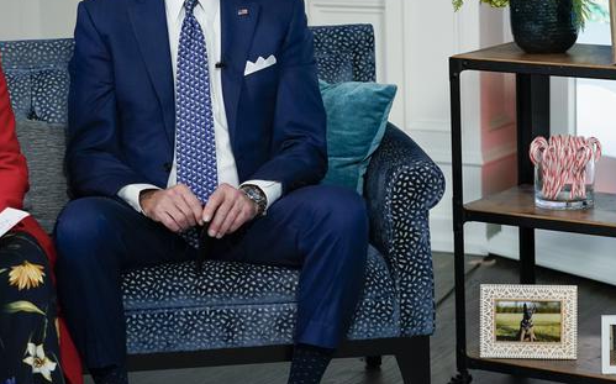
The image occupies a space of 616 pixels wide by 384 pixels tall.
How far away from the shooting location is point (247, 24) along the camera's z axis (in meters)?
3.29

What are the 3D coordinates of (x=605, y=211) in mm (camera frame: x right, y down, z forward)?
(645, 43, 3409)

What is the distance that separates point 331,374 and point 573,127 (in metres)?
1.20

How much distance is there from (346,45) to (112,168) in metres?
0.69

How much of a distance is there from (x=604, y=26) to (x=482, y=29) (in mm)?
387

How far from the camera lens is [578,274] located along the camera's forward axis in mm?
4464

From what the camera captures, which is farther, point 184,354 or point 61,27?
point 61,27

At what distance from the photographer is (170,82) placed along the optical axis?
3.27 metres

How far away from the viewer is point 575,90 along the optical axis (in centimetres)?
441

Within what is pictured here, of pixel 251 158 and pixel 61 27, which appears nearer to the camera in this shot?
pixel 251 158

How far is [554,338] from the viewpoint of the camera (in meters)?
3.43

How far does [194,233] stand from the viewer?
127 inches

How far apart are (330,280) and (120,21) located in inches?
28.5

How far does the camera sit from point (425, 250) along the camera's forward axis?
3160 mm

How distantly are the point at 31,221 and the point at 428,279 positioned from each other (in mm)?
809

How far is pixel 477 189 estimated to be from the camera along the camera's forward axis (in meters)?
4.70

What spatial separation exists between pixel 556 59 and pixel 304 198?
0.63m

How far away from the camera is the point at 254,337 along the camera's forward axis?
10.2 ft

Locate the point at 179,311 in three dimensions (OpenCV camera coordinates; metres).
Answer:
(-0.25, 0.24, 3.09)

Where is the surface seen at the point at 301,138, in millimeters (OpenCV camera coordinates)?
(-13, -111, 3257)
